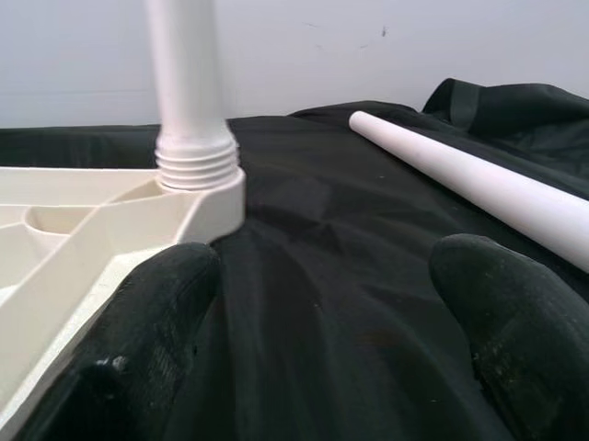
the surface at (541, 268)–the surface at (363, 265) distance: 14.6 cm
depth margin the surface at (352, 57) over the surface at (64, 58): 9.0 cm
3D dist the surface at (265, 250) to the surface at (352, 57): 40.5 cm
the surface at (265, 250) depth value: 23.9 cm
distance camera to the surface at (471, 100): 48.9 cm
measured depth of the surface at (363, 265): 21.9 cm
the surface at (572, 329) camera distance: 6.0 cm
